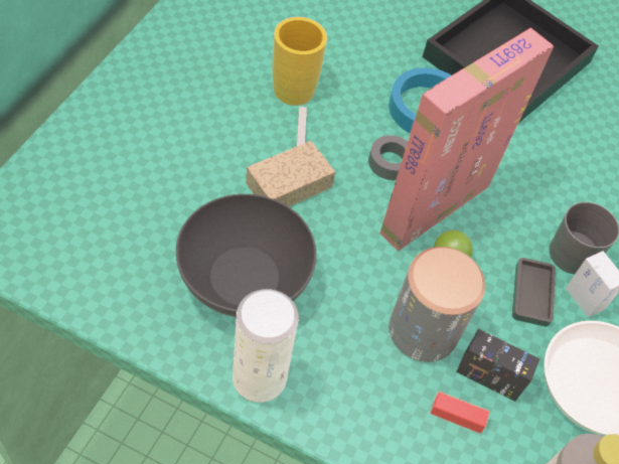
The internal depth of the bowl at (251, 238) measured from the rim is 2.0 in.
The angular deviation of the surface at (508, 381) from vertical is 0 deg.
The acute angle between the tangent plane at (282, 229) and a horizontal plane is 55 deg.
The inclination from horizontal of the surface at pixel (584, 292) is 90 deg.
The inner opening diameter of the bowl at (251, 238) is 5.4 in.
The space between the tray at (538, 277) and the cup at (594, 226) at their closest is 0.4 in.
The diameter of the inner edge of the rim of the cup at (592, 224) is 2.3 in.
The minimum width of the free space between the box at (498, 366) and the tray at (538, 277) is 2.5 in.
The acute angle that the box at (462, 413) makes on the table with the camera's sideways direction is 21 deg.
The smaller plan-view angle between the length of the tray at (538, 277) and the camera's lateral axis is 78 deg.
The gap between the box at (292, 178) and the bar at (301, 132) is 0.4 in.
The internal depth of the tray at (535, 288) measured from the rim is 0.3 in.
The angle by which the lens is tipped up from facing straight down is 35 deg.
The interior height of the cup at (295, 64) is 3.3 in.
